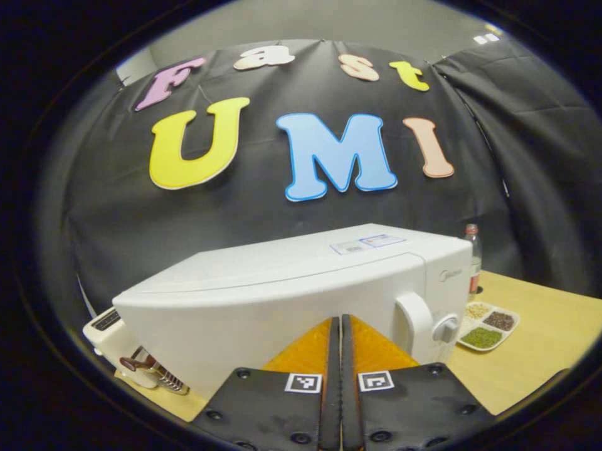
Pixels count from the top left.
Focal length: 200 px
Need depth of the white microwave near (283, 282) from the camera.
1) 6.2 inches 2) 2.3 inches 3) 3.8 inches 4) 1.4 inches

1) 6.2 inches

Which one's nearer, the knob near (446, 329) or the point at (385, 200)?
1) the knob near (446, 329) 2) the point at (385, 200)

1) the knob near (446, 329)

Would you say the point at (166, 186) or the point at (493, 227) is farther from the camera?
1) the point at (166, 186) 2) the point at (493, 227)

2) the point at (493, 227)

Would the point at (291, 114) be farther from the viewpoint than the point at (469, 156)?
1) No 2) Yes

1) No

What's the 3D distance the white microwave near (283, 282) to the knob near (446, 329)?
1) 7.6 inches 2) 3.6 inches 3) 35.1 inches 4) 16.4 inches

1) 7.6 inches

